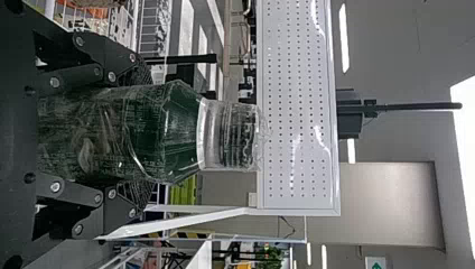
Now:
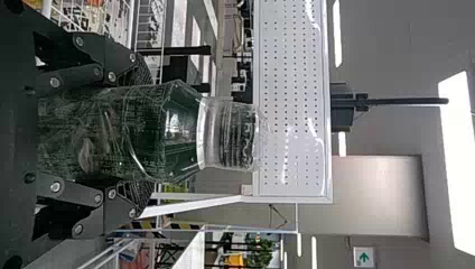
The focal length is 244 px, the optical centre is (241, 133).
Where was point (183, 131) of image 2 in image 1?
moved
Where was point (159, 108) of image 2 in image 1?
moved
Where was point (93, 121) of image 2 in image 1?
moved
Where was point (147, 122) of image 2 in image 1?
moved
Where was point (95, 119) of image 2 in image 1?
moved
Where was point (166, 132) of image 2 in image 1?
moved
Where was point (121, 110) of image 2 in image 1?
moved
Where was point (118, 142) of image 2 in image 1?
moved
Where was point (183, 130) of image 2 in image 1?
moved
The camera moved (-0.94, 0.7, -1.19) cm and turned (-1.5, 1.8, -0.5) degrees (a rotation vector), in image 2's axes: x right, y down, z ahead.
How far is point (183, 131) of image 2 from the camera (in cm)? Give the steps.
Same point in image 1: it moved, so can't triangulate
Depth ≈ 11.7 cm
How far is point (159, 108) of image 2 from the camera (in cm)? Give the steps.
Same point in image 1: it moved, so can't triangulate
Depth ≈ 11.5 cm
